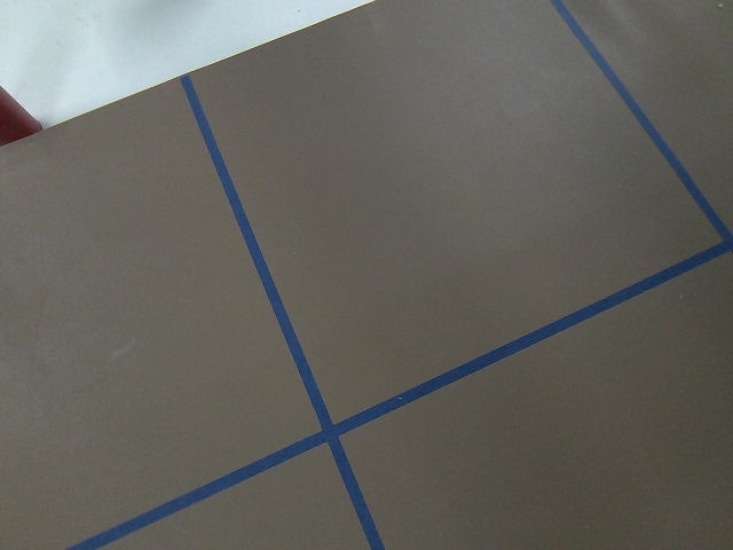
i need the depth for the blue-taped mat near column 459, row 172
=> The depth is 52 cm.
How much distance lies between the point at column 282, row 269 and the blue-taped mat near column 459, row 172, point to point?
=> They're about 19 cm apart.
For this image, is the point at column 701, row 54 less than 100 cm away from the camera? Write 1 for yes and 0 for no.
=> 1
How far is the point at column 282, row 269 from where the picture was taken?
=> Roughly 50 cm from the viewpoint.
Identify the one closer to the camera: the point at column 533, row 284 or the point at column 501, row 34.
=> The point at column 533, row 284 is nearer the lens.
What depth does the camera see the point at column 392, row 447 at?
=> The point at column 392, row 447 sits about 45 cm away.
